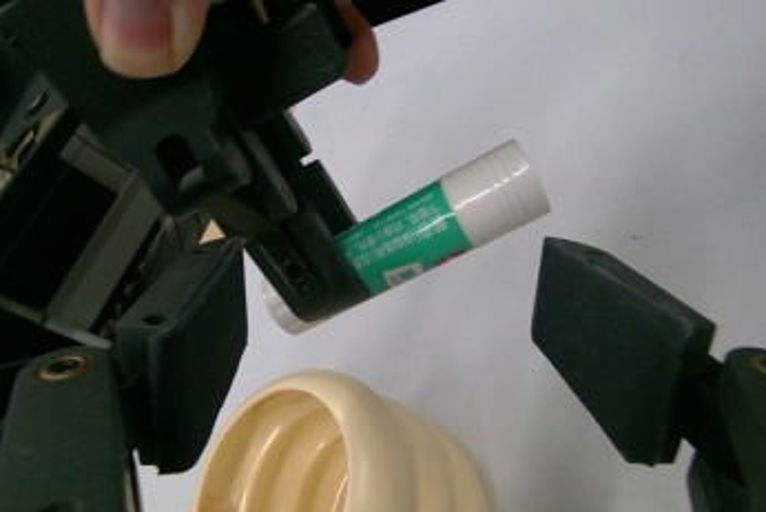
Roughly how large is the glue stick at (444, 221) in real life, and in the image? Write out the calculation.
Actual size ~ 6.2 cm
Endpoints: (354, 270), (534, 173)
Apparent size = sqrt((534 - 354)**2 + (270 - 173)**2) = 204 px
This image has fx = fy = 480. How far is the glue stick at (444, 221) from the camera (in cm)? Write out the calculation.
Depth = focal length * actual size / apparent size = 480 * 6.2 / 204 = 14.6 cm
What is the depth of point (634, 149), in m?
0.274
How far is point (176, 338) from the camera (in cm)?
7.3
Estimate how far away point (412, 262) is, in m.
0.152
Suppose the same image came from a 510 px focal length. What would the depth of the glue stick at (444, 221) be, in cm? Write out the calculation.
Depth = focal length * actual size / apparent size = 510 * 6.2 / 204 = 15.5 cm
